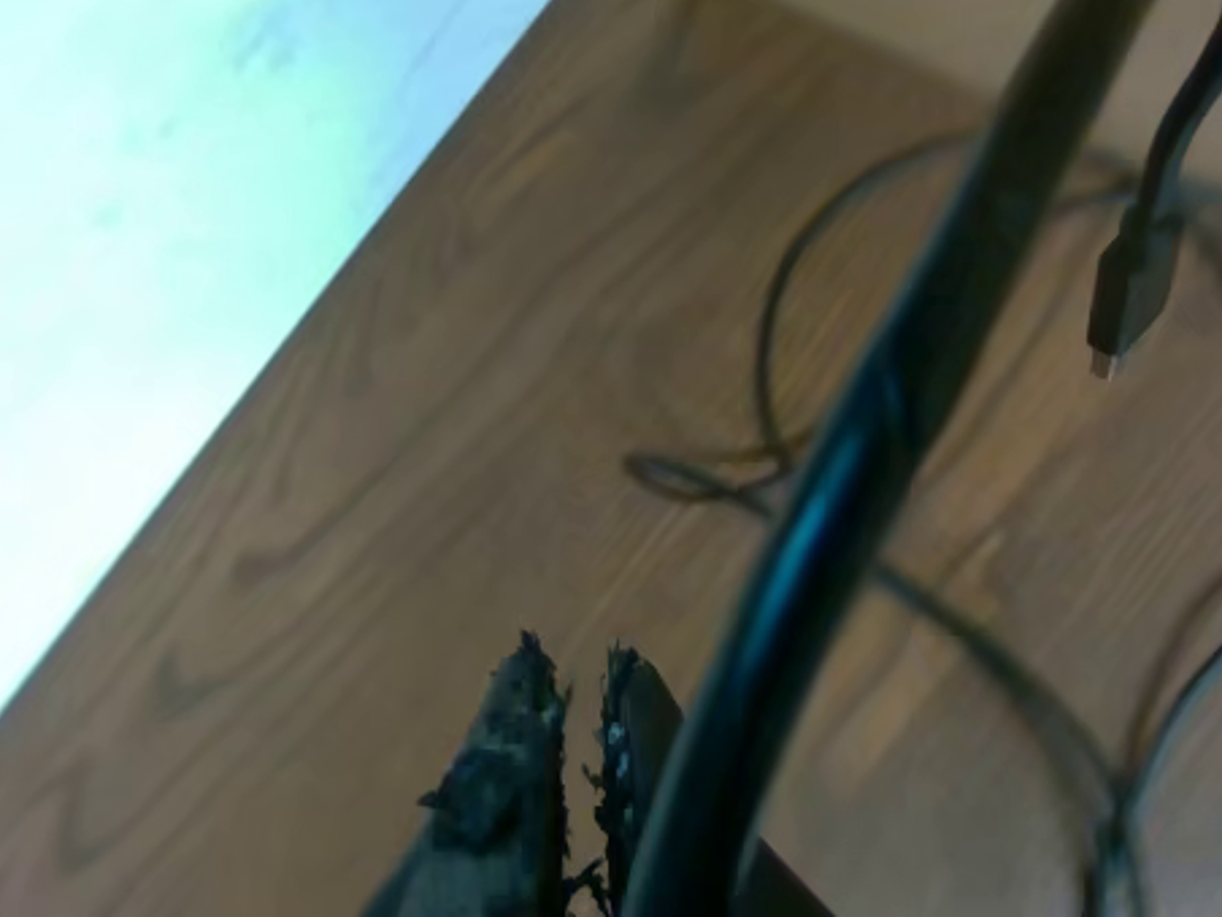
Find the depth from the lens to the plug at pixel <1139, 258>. 34.1 cm
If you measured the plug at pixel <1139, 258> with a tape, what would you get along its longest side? 6.6 cm
